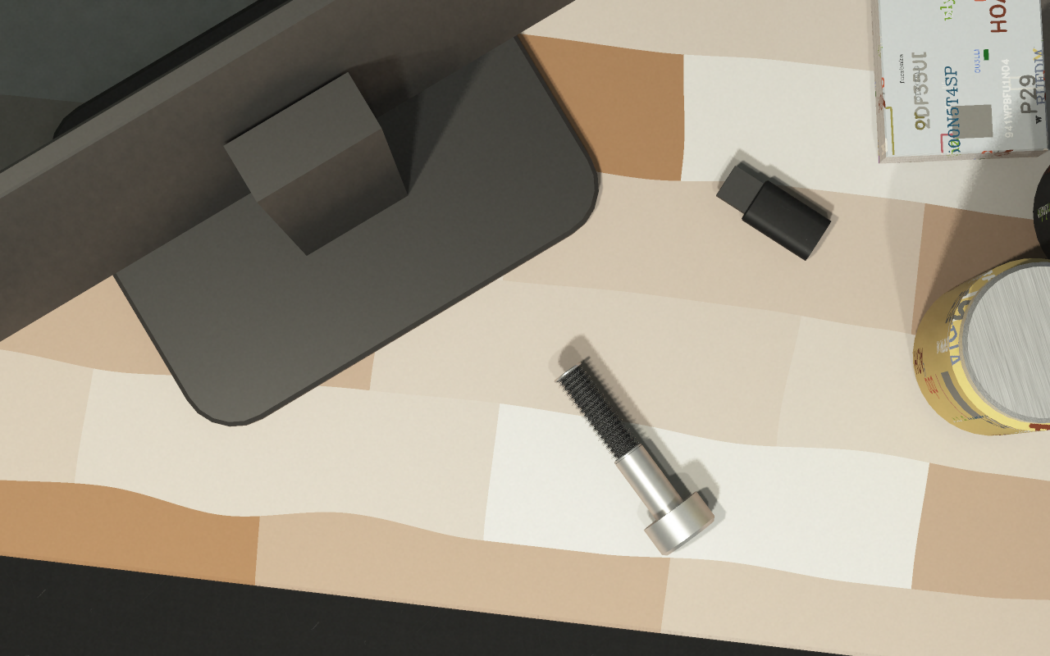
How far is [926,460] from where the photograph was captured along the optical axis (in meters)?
1.438

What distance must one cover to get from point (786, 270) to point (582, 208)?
0.100 metres

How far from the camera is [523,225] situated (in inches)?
56.45

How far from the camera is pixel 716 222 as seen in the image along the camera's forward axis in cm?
144.4

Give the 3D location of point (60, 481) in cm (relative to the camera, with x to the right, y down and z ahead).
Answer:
(-21.8, 7.2, 143.7)

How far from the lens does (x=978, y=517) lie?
1.437 m

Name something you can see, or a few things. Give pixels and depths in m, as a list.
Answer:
- bolt (640, 470): 1.415 m

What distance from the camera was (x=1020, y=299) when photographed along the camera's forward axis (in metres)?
1.293

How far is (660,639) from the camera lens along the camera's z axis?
217.5cm

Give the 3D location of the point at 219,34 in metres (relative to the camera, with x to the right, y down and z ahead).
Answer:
(-0.143, -0.138, 1.438)

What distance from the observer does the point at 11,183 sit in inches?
40.00

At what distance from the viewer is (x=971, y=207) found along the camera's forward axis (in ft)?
4.739

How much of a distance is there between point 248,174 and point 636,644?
1.066 m

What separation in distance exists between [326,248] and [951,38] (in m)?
0.306

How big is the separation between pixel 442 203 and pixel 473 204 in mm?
15
